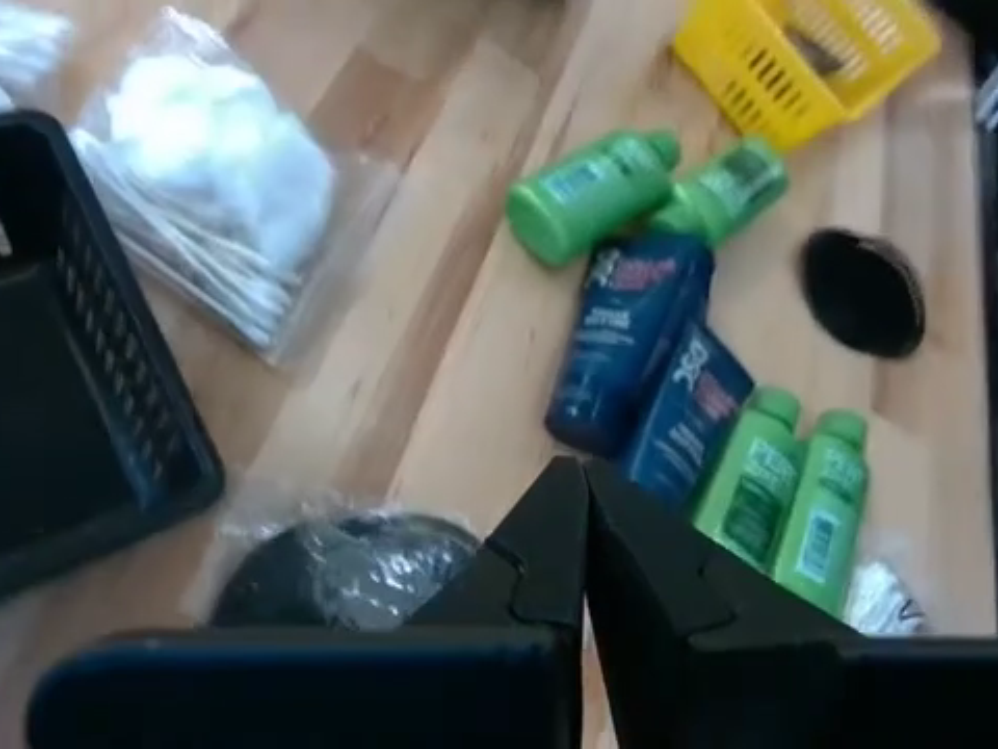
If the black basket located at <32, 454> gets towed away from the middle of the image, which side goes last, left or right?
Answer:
right
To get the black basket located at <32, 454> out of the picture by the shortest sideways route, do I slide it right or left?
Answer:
left
